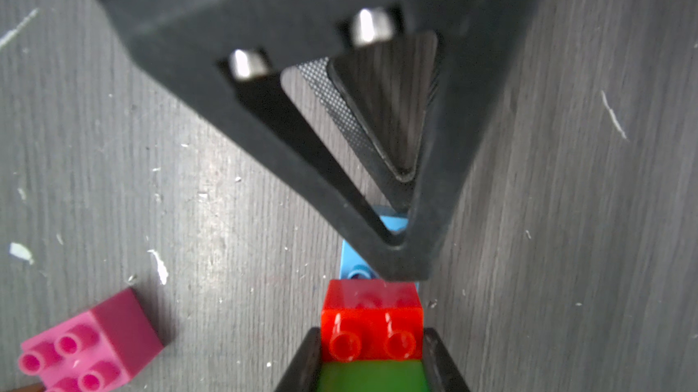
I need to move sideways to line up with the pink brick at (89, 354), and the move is 116 millimeters left.
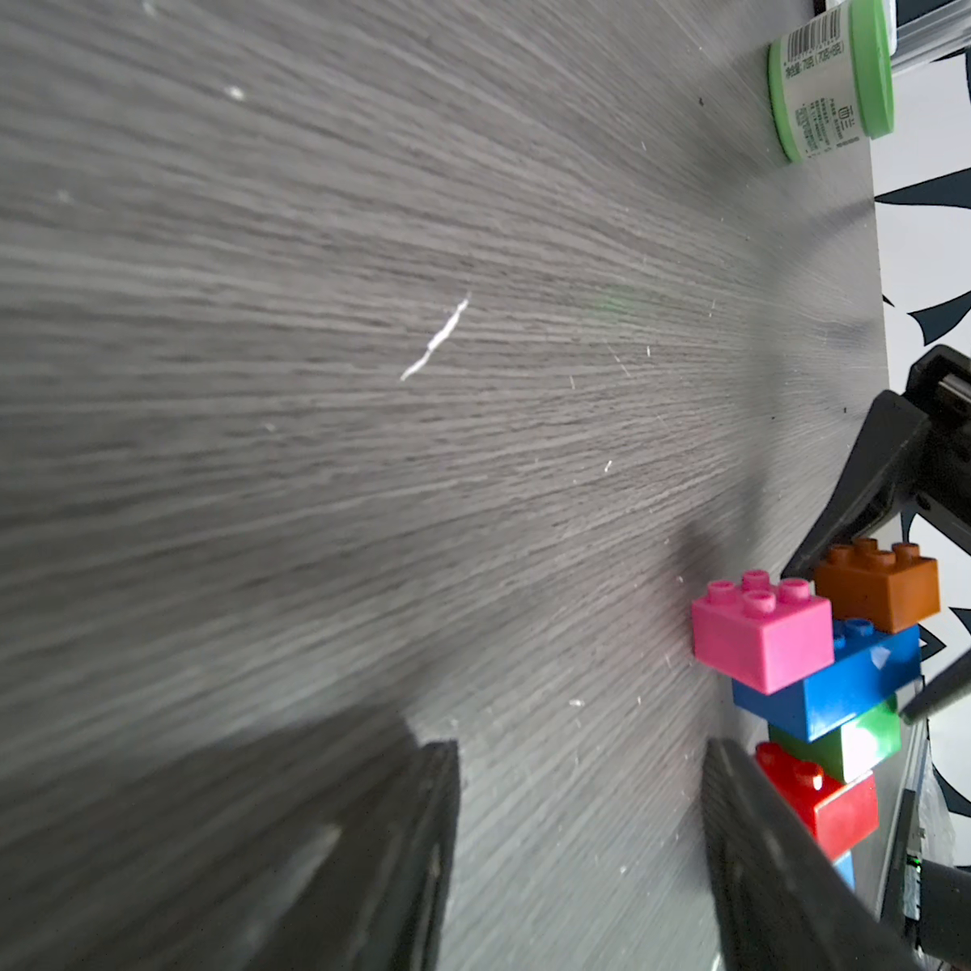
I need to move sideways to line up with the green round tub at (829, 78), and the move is 136 millimeters right.
